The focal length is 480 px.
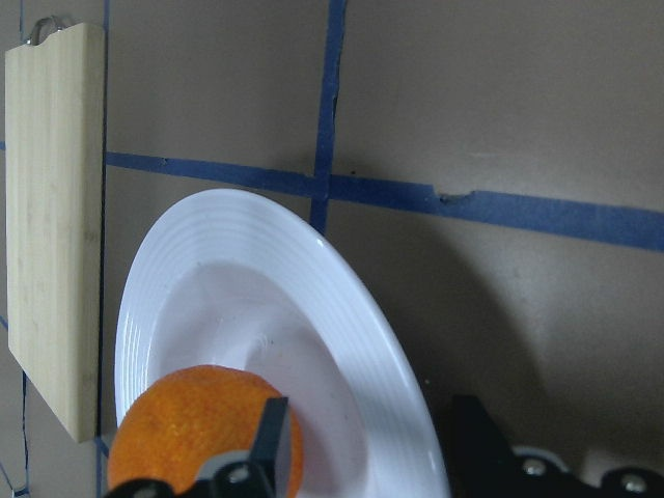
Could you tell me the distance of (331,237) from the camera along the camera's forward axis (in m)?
0.198

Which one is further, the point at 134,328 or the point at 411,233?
the point at 134,328

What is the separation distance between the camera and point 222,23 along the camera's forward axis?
0.244 m

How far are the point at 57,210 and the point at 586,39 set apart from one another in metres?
0.403

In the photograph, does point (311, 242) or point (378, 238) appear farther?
point (378, 238)

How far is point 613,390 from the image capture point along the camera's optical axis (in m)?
0.129

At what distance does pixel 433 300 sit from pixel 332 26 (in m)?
0.115

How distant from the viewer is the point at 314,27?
199mm

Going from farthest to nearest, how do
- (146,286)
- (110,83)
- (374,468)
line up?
(110,83), (146,286), (374,468)

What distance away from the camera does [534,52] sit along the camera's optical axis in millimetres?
139

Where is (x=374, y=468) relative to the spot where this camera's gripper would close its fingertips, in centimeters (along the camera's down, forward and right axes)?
(1.0, -1.2, 0.0)

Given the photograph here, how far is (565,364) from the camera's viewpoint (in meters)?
0.137

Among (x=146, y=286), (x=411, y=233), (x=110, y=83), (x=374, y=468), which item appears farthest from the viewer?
(x=110, y=83)

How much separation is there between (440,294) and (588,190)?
5.6 cm

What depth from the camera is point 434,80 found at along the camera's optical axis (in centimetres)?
16.2

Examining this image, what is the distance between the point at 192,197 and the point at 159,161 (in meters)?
0.107

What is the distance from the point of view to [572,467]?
0.137 m

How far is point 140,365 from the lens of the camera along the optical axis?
0.861 feet

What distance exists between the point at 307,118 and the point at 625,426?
0.512 ft

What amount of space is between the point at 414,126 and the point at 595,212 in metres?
0.066

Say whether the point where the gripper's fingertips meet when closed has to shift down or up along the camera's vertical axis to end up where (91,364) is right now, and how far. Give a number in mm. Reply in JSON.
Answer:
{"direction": "down", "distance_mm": 36}

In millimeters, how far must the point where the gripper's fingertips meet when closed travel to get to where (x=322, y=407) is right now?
47

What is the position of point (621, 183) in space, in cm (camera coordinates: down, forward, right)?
(-1.7, 12.5, 7.5)

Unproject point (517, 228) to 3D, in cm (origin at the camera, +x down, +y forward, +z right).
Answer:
(-0.6, 14.5, 5.5)

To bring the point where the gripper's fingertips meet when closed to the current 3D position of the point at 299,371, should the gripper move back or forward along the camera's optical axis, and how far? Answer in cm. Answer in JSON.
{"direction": "forward", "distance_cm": 4.8}

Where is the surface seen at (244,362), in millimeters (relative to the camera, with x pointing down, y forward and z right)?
(55, 235, -44)

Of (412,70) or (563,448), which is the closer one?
(563,448)
